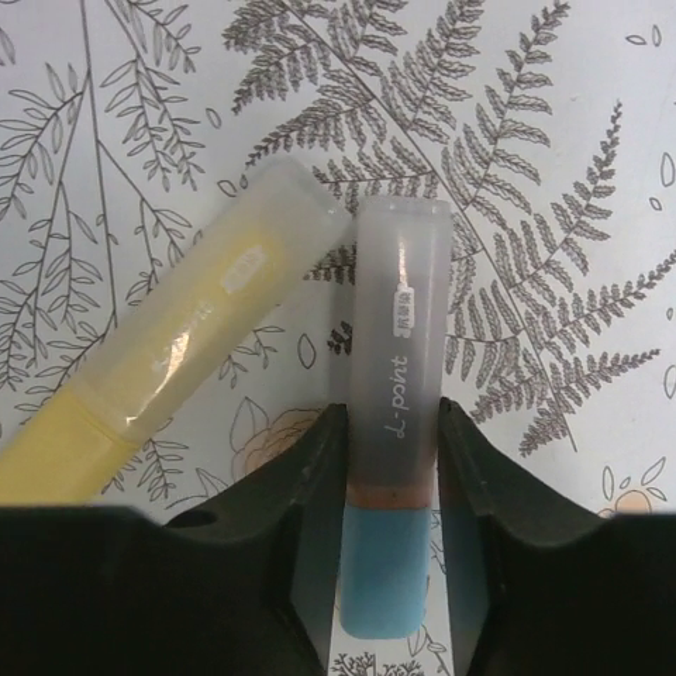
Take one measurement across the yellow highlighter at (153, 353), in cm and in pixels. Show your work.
Physical size ≈ 2.3 cm
Edge pixels: (122, 323), (192, 391)
Size in the image = √((192 - 122)² + (391 - 323)²) = 98 px
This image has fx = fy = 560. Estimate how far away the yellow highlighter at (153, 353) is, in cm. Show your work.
Depth = focal length · physical size / size in the image = 560 · 2.3 / 98 = 13.1 cm
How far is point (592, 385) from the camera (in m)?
0.159
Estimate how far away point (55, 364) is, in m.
0.143
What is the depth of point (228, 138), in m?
0.136
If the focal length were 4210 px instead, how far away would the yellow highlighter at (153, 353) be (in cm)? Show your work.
Depth = focal length · physical size / size in the image = 4210 · 2.3 / 98 = 98.8 cm
